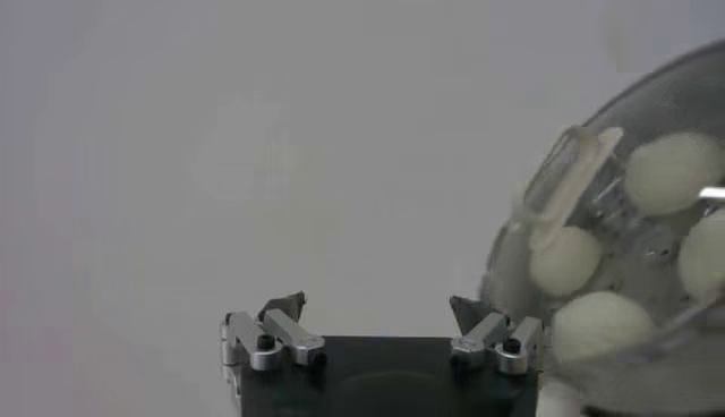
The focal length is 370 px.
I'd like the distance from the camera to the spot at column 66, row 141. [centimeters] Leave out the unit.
59.8
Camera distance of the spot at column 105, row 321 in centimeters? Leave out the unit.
60.3
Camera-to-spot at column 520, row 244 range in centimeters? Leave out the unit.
41.0
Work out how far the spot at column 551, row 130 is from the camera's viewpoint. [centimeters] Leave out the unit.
62.5
